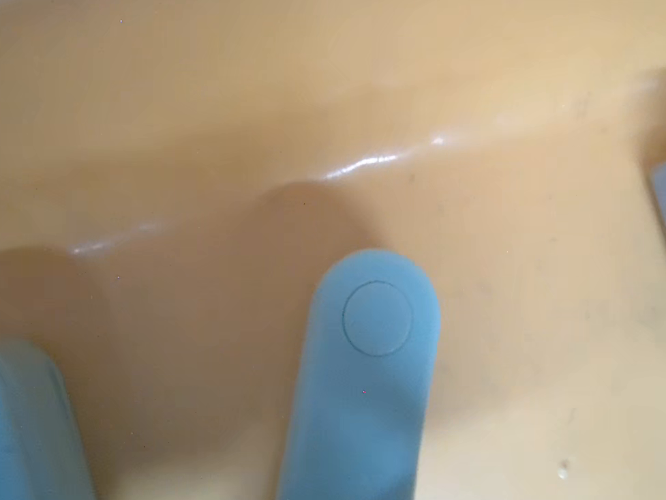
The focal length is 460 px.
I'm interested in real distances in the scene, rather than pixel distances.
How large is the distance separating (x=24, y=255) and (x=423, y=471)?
12.1 cm

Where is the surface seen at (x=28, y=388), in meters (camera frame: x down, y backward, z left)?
(0.030, -0.109, 0.069)

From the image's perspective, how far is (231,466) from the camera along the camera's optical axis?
12.6 cm

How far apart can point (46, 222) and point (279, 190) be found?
0.060 m

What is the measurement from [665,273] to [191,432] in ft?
0.502

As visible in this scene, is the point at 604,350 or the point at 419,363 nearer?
the point at 419,363

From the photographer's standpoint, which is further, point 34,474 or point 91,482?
point 91,482

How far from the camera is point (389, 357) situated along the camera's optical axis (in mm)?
105

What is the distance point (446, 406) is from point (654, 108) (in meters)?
0.110

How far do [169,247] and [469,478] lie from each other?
10.6cm

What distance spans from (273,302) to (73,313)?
5.2 cm

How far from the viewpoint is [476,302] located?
0.443 ft

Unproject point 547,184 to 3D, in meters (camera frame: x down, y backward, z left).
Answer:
(-0.019, -0.139, -0.067)

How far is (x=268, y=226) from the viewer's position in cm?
13.1

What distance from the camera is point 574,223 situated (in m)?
0.140

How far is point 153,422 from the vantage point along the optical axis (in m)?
0.126

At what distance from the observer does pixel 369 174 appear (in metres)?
0.133

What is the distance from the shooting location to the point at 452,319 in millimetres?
134

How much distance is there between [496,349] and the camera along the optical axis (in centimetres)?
13.5

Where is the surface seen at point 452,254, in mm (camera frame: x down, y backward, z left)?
(2, -135, -36)

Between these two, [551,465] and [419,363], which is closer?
[419,363]
